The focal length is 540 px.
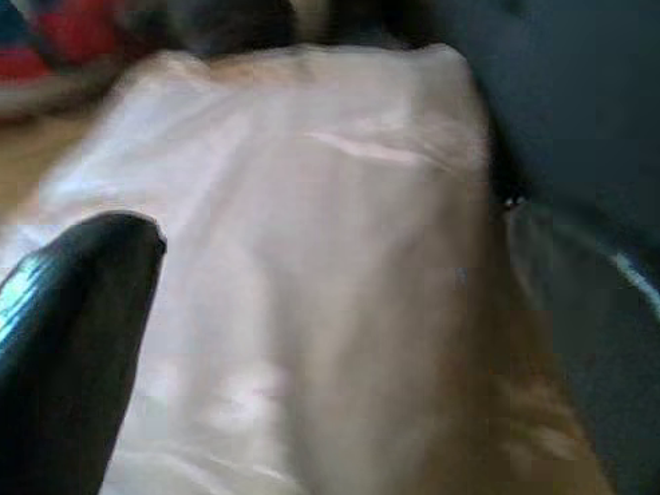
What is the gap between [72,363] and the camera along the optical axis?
0.222ft

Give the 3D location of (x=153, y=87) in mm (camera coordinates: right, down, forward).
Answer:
(-167, -151, 505)

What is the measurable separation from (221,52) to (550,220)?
1.585ft

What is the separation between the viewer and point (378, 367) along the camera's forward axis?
0.854 feet

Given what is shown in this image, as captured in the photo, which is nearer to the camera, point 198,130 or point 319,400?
point 319,400

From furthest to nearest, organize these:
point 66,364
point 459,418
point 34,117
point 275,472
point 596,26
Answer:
1. point 34,117
2. point 596,26
3. point 459,418
4. point 275,472
5. point 66,364

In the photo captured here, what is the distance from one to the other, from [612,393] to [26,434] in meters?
0.074

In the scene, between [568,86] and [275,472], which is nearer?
[275,472]

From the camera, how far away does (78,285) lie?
69mm

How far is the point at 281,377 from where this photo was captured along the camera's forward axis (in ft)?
0.841

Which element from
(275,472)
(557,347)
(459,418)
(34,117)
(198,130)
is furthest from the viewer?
(34,117)

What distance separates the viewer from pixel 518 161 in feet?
1.436

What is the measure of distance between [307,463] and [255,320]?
3.38 inches

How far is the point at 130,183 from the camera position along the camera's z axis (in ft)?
1.325

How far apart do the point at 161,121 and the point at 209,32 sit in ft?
0.373

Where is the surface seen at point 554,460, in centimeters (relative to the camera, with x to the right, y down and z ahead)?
(14.5, 13.8, 34.5)

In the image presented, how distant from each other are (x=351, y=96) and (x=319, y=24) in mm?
179

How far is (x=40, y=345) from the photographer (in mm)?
61

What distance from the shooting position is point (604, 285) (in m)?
0.075

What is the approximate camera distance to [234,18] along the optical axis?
1.694 feet

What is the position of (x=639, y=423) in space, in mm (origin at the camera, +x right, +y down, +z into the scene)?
(40, 23, 70)

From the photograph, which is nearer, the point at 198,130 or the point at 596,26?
the point at 596,26
